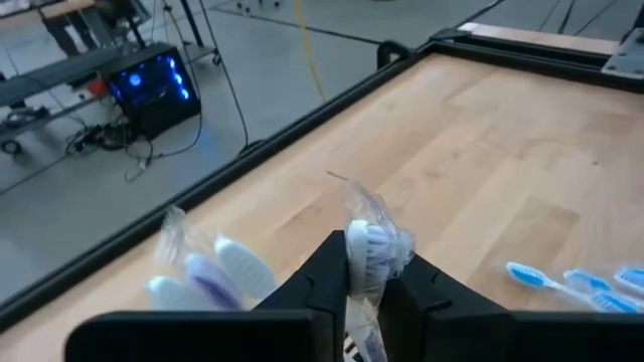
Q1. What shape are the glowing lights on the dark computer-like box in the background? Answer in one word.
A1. Round

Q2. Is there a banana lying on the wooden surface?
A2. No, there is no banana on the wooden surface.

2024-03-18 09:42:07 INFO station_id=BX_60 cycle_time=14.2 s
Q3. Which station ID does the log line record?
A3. The log line records the station ID BX_60.

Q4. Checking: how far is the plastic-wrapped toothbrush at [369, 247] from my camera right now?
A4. approximately 3.3 in

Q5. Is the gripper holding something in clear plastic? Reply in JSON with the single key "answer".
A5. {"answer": "yes"}

